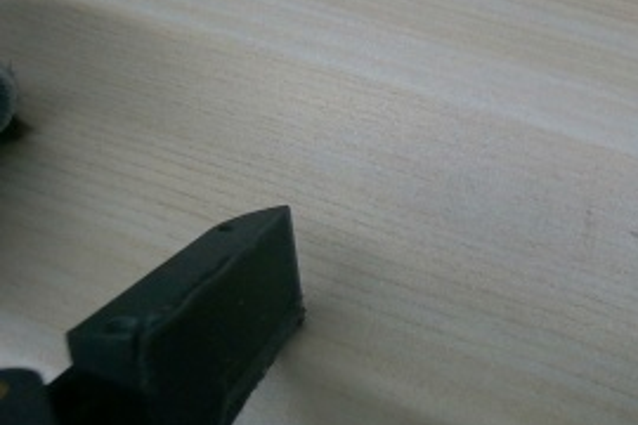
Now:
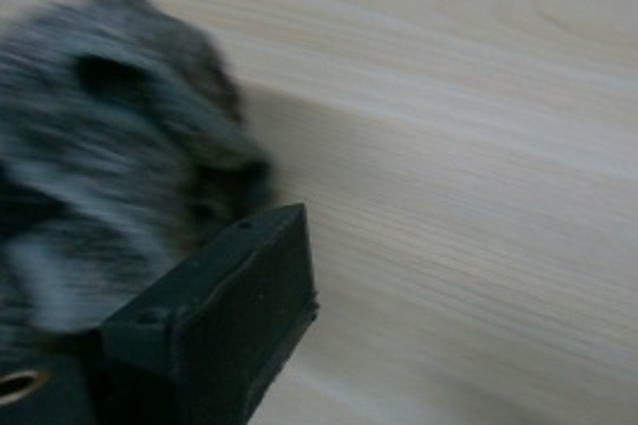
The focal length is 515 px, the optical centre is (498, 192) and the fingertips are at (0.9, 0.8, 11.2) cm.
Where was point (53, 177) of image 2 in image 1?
out of view
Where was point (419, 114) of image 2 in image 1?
[246, 30]
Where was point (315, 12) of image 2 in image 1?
out of view
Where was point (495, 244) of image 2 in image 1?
[334, 191]
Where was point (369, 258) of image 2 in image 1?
[164, 209]
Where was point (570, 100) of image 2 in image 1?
[440, 23]
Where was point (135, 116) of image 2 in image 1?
out of view
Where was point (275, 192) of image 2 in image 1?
[34, 121]
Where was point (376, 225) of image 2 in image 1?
[177, 167]
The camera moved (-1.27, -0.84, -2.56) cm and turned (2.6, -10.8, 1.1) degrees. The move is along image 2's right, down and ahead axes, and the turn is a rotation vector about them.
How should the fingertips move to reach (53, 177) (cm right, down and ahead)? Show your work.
Match in image 1: out of view, so can't triangulate
Depth ≈ 11.2 cm
Right of the camera = (x − centre x) × depth / focal length = (53 − 498) × 11.2 / 515 = -9.7 cm
Down from the camera = (y − centre y) × depth / focal length = (177 − 192) × 11.2 / 515 = -0.3 cm
Offset = (right, down, depth) − fingertips = (-9.7, -0.3, 11.2) − (0.9, 0.8, 11.2) = (-10.6, -1.1, 0.0) cm
If I closed now, would that point be between the fingertips? no
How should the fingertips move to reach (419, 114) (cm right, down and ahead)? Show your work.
Match in image 1: (246, 30)
Lens distortion: small
Without the rotation = (246, 30) rotated by (-2.6, 10.8, -1.1) degrees = (357, 69)
Shift in x = 357 − 419 = -62 px
Pixels from centre = 357 − 498 = -141 px
Depth = (focal length × move right − pixels from centre × move ahead) / shift = (515 × (-1.27) − (-141) × (-2.56)) / (-62) = (-654.05 − 360.96) / (-62) = -1015.01 / (-62) = 16.4 cm
Right of the camera = (x − centre x) × depth / focal length = (419 − 498) × 16.4 / 515 = -2.5 cm
Down from the camera = (y − centre y) × depth / focal length = (114 − 192) × 16.4 / 515 = -2.5 cm
Offset = (right, down, depth) − fingertips = (-2.5, -2.5, 16.4) − (0.9, 0.8, 11.2) = (-3.4, -3.3, 5.2) cm
If I closed now, would that point be between the fingertips? no
